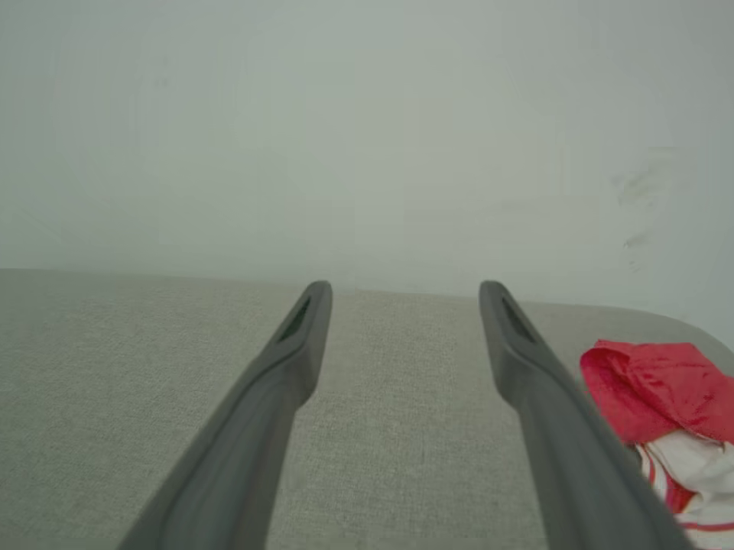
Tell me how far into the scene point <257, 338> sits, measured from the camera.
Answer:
37.2 cm.
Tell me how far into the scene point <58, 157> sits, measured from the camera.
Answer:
68.9 cm.
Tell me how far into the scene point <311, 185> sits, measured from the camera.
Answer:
61.8 cm.
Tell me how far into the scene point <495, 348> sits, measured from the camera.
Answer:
8.7 cm.
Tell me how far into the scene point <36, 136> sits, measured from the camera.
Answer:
68.2 cm.
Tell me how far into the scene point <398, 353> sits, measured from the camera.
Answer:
34.1 cm.
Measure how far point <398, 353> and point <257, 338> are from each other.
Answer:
13.8 cm.
